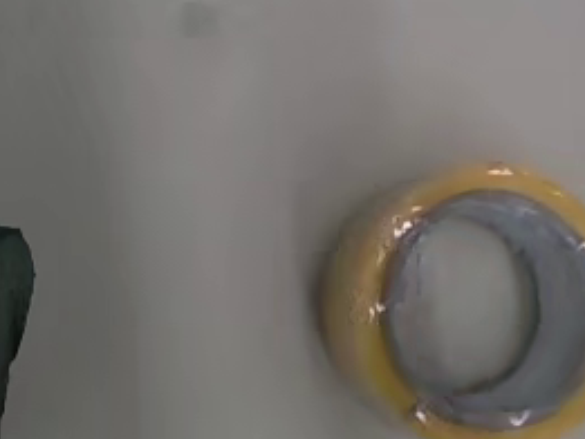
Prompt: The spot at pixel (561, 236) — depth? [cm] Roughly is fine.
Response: approximately 13 cm

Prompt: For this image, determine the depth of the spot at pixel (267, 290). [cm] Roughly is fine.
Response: approximately 13 cm

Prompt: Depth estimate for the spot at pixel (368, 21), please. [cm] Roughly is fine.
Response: approximately 14 cm

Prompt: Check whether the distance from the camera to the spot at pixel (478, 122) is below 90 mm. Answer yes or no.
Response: no

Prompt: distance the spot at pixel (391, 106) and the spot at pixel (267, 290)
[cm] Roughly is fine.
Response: approximately 3 cm

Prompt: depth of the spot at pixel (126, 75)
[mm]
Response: approximately 132 mm

